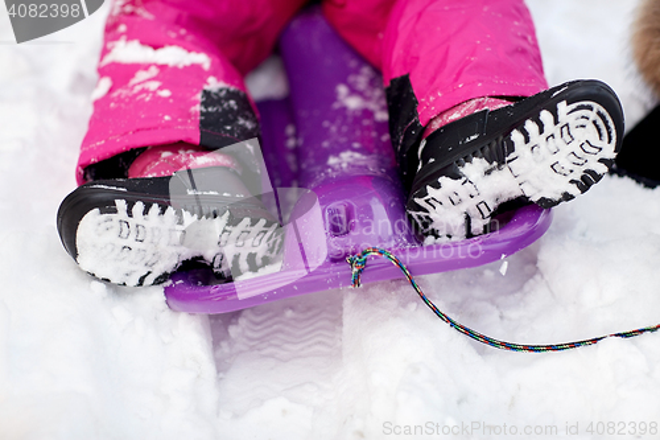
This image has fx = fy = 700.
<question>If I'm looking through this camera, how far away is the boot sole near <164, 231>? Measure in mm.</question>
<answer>~563 millimetres</answer>
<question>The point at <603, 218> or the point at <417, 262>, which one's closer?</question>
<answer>the point at <417, 262></answer>
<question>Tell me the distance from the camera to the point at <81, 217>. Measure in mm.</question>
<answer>~540 millimetres</answer>
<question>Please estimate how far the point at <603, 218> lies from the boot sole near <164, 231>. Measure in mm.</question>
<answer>~403 millimetres</answer>
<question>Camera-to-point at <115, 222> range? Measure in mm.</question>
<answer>~546 millimetres</answer>
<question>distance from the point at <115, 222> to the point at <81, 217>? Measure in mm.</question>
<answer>~26 millimetres</answer>
